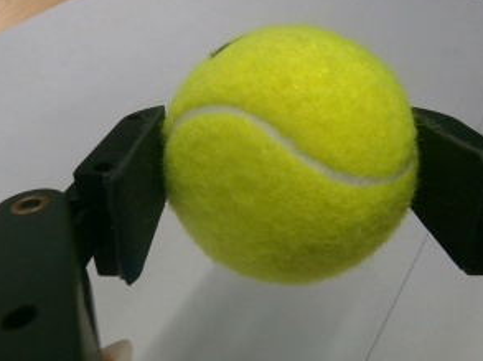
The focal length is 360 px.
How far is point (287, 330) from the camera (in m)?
0.172
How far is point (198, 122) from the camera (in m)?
0.085
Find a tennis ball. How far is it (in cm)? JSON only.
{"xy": [289, 167], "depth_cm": 7.9}
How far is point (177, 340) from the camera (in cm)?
16.1
